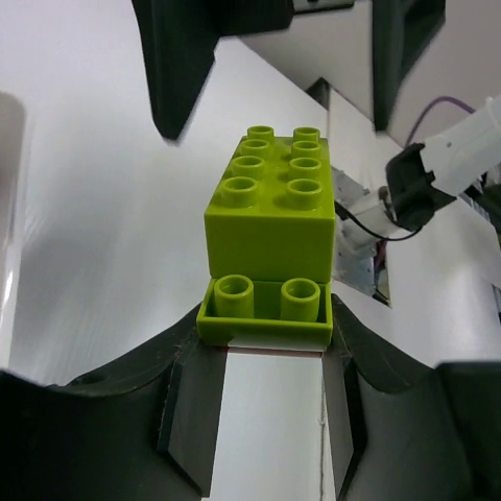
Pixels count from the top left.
What would you say the width of the yellow-green lego @ x=270, y=211 is?
Approximately 3 centimetres
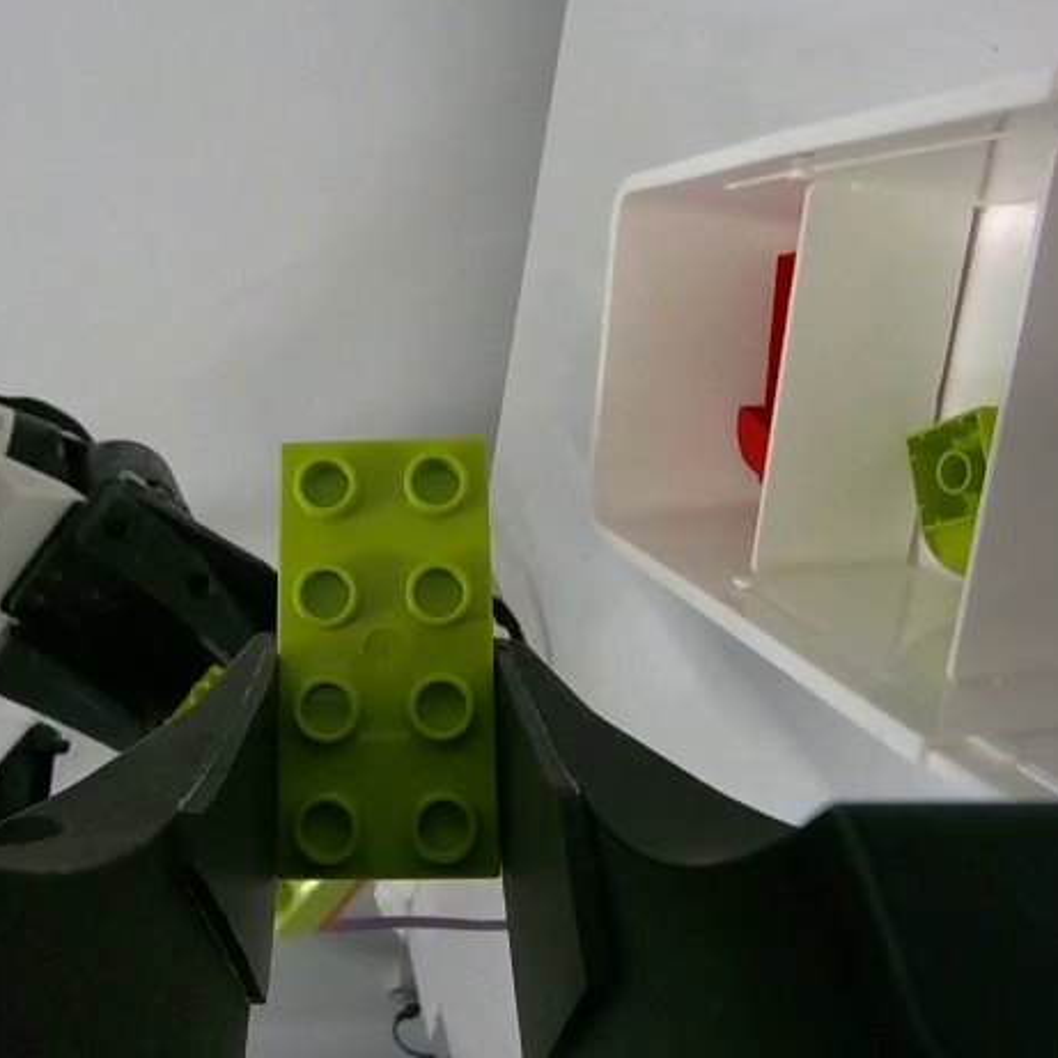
What would you say the width of the green brick @ x=384, y=519 is?
Approximately 3 centimetres
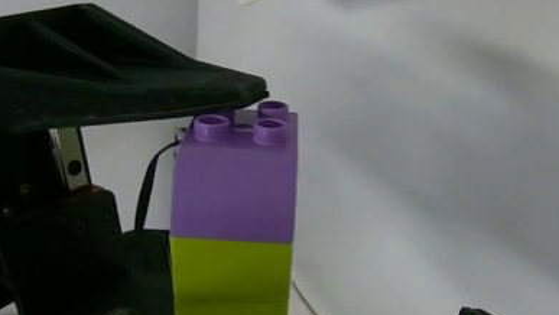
What would you say the width of the purple brick @ x=234, y=187 is?
Approximately 3 centimetres
